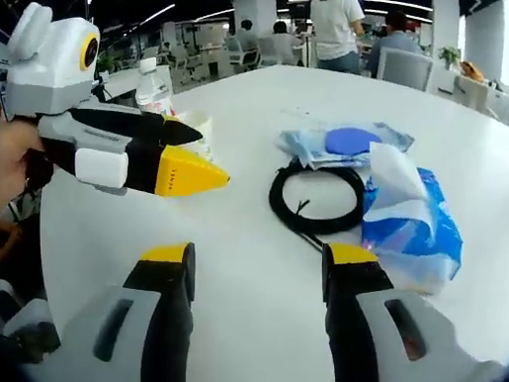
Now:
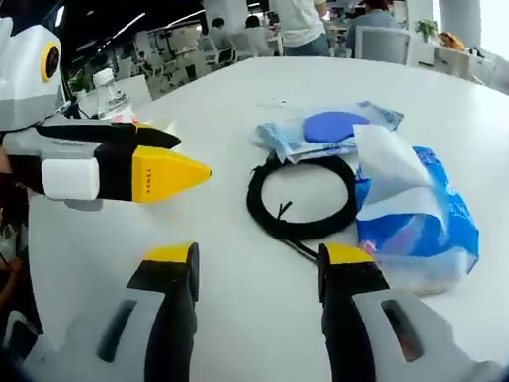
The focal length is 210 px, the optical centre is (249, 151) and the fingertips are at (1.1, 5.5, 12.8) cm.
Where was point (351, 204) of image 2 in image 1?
[359, 208]
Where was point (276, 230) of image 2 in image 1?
[294, 223]
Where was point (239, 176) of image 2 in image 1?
[262, 175]
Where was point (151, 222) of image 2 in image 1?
[173, 208]
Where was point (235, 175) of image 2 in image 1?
[258, 174]
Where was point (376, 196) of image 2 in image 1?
[381, 203]
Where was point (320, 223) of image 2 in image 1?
[333, 221]
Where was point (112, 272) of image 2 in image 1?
[118, 260]
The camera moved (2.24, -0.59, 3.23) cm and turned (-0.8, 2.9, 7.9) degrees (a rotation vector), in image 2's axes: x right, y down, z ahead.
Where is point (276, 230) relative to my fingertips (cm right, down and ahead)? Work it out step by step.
In image 1: (294, 223)
Lens distortion: small
Corrected for the turn = (294, 223) rotated by (0.8, -2.9, -7.9) degrees = (292, 213)
Shift in y = 213 - 230 = -17 px
Pixels from centre = 213 - 151 = 62 px
Depth = (focal length · move down - pixels from centre · move ahead) / shift = (210 · (-0.59) - 62 · 3.23) / (-17) = (-123.9 - 200.26) / (-17) = -324.16 / (-17) = 19.1 cm
Right of the camera ≈ 2.5 cm
Down from the camera ≈ 7.5 cm
From the fingertips = (right, down, depth) - fingertips = (2.5, 7.5, 19.1) - (1.1, 5.5, 12.8) = (1.4, 2.0, 6.3) cm
Between the fingers? no
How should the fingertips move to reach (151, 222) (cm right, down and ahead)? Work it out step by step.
In image 1: (173, 208)
Lens distortion: too large to triangulate
Depth by eye ≈ 23.0 cm
Right of the camera ≈ -12.2 cm
Down from the camera ≈ 8.8 cm
From the fingertips = (right, down, depth) - fingertips = (-12.2, 8.8, 23.0) - (1.1, 5.5, 12.8) = (-13.3, 3.3, 10.2) cm
Between the fingers? no
